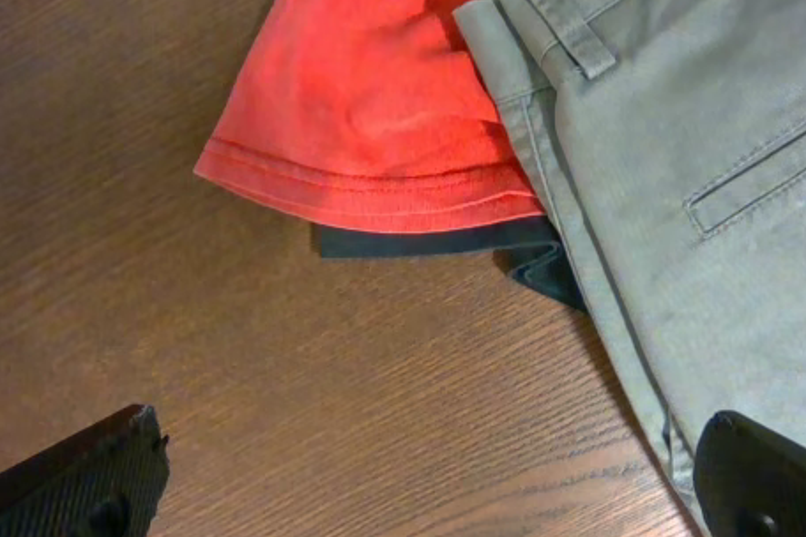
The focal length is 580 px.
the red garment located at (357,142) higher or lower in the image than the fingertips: Higher.
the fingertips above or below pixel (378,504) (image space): Above.
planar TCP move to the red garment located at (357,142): 28 mm left, 11 mm up.
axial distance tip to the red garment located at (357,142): 140 mm.
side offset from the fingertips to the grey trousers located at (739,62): 100 mm right.
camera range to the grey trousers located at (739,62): 185 mm.
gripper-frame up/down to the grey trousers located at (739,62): 44 mm up.
